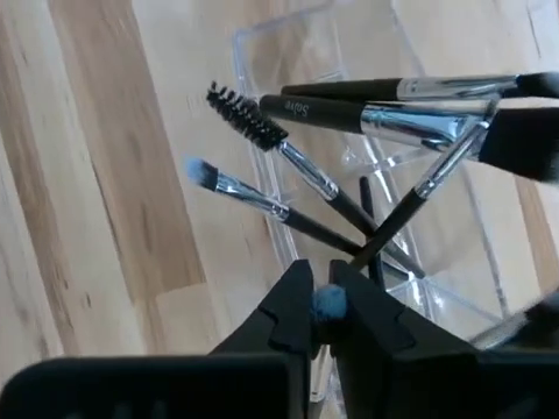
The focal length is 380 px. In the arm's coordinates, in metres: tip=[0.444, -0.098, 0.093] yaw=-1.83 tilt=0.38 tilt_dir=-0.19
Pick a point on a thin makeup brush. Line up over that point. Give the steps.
Thin makeup brush: at (551, 85)
Spot straight below the gripper: (312, 248)
Gap right in the picture: about 0.052 m
Gap up in the picture: about 0.048 m
Picture right, in the arm's axes = (cos(yaw), sin(yaw)) = (cos(-1.83), sin(-1.83)) = (-0.256, -0.967)
Picture up, in the arm's axes = (-sin(yaw), cos(yaw)) = (0.967, -0.256)
Move = gap right * picture right + gap up * picture up = 0.052 * (-0.256, -0.967) + 0.048 * (0.967, -0.256) = (0.033, -0.063) m
Goal = tip + move = (0.444, -0.098) + (0.033, -0.063) = (0.477, -0.161) m
Distance to move = sqrt(0.033^2 + (-0.063)^2) = 0.071 m
Lined up already (within 0.02 m)? 0.071 >= 0.02, so no
